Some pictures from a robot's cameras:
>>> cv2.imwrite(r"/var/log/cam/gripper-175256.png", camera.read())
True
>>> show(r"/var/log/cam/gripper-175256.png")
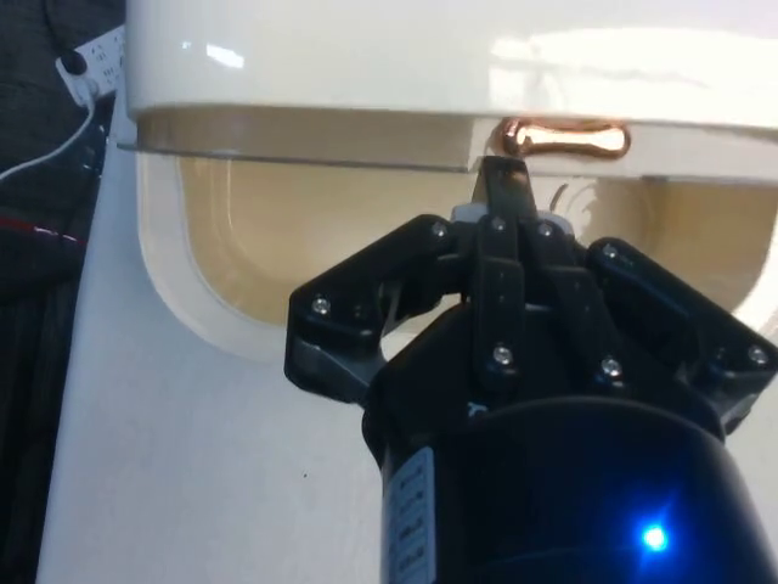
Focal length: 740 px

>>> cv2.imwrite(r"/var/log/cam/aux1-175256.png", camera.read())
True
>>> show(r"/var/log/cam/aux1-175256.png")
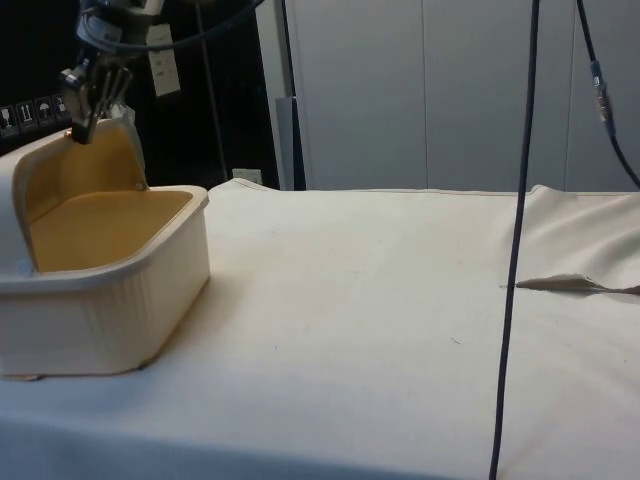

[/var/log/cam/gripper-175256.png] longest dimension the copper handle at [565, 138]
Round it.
~5 centimetres
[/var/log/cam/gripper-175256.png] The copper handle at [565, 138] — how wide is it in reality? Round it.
~1 centimetre
